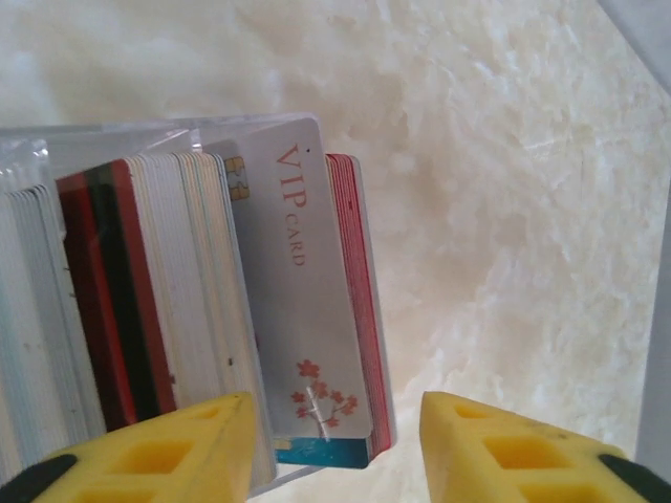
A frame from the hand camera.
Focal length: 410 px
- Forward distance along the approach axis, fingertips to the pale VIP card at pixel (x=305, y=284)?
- 17 mm
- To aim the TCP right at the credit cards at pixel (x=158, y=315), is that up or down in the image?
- up
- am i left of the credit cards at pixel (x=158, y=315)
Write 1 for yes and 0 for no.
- 0
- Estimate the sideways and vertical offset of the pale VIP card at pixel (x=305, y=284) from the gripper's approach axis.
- left 8 mm, then up 23 mm
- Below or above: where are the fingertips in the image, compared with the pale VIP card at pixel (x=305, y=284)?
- below
